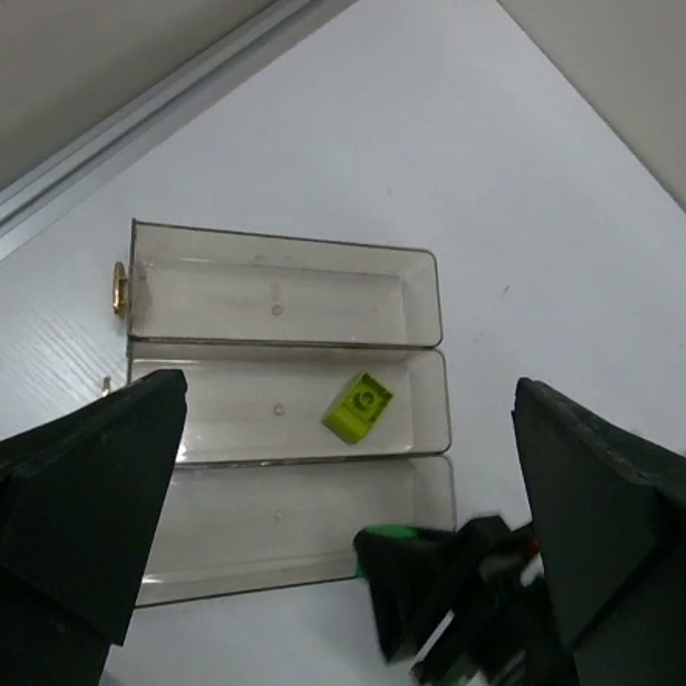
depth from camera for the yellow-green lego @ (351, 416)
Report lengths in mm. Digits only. 469
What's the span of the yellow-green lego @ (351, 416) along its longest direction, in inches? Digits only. 2.1
